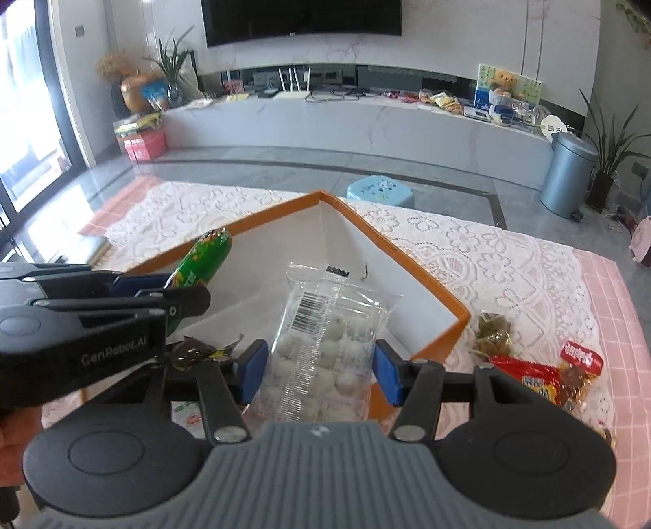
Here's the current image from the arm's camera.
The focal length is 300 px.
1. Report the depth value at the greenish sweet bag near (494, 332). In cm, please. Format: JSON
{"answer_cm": 28.0}
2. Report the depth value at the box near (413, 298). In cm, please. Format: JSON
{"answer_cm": 26.0}
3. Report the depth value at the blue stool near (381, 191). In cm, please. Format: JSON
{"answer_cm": 100.5}
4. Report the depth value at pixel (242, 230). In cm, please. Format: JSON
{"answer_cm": 30.0}
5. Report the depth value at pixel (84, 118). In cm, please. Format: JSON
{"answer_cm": 170.3}
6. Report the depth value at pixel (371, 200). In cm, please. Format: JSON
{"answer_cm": 96.9}
